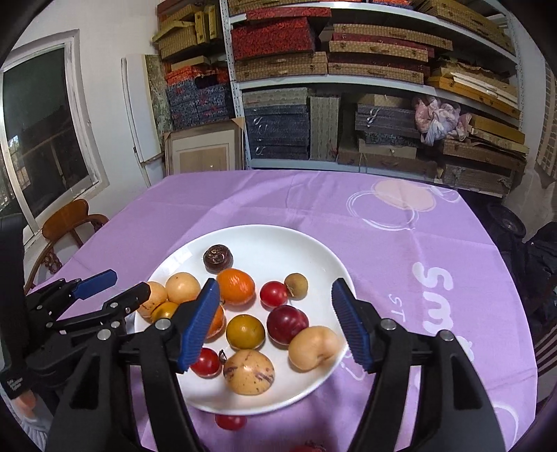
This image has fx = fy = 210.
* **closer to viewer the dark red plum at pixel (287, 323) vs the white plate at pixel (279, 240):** dark red plum
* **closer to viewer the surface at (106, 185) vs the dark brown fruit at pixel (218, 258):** dark brown fruit at pixel (218, 258)
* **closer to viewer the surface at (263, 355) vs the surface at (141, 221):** surface at (263, 355)
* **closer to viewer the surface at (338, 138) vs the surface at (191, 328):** surface at (191, 328)
